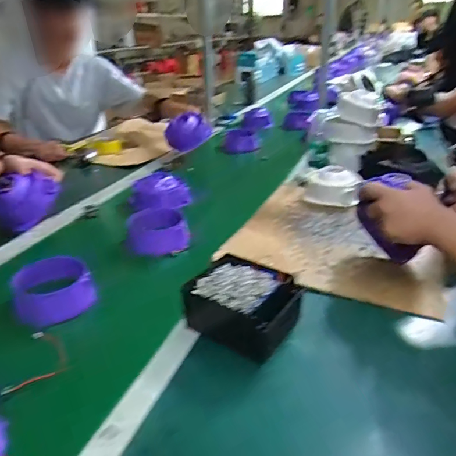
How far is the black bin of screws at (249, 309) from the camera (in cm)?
61.3
